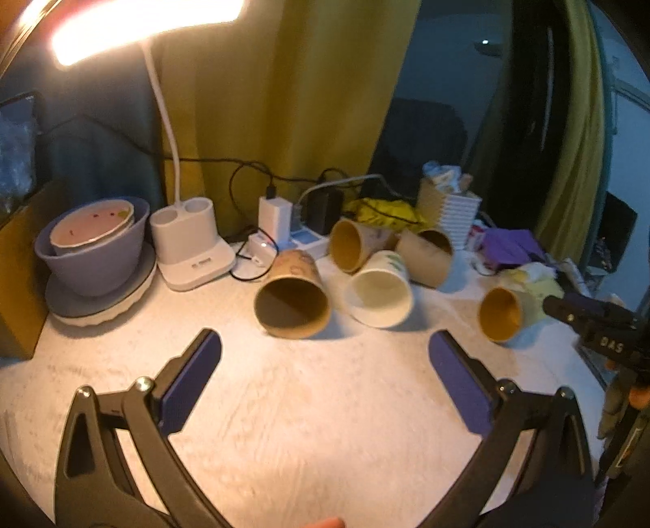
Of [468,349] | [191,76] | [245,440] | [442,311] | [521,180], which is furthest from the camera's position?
[521,180]

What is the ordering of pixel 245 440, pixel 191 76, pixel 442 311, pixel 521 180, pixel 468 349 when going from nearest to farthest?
pixel 245 440, pixel 191 76, pixel 468 349, pixel 442 311, pixel 521 180

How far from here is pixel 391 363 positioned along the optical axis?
225mm

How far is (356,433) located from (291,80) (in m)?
0.335

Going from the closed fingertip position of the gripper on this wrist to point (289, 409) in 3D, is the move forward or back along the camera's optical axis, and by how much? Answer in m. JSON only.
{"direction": "forward", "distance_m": 0.042}

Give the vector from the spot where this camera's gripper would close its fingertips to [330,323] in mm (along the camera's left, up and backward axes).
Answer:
(-10, -29, -134)

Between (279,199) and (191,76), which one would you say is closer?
(191,76)

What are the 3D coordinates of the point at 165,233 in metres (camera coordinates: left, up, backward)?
(0.193, 0.039, -0.262)

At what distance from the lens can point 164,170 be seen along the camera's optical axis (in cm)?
25.8

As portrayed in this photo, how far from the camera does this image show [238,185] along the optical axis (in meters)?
0.318

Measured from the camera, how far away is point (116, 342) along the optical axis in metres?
0.176

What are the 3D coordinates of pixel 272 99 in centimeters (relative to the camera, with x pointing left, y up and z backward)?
(5.9, 19.6, -24.3)

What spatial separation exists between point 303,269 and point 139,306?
19.5 centimetres

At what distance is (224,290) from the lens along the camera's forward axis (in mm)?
282

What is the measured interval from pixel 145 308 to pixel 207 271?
0.091 metres

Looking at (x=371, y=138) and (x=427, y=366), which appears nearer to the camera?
(x=427, y=366)

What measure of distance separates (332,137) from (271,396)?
0.318 m

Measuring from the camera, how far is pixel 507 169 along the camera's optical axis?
0.774m

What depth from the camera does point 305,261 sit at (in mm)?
255

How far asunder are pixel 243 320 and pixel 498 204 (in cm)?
109.8

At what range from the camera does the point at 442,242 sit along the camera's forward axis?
0.367m

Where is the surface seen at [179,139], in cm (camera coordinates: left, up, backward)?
(17.1, 15.1, -23.7)

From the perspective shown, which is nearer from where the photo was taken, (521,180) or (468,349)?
(468,349)

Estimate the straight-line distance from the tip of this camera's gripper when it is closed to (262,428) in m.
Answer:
0.101

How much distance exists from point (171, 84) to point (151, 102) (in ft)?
0.146

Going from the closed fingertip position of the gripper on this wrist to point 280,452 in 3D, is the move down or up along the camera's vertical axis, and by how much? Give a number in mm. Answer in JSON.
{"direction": "down", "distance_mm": 100}

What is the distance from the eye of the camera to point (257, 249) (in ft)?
1.107
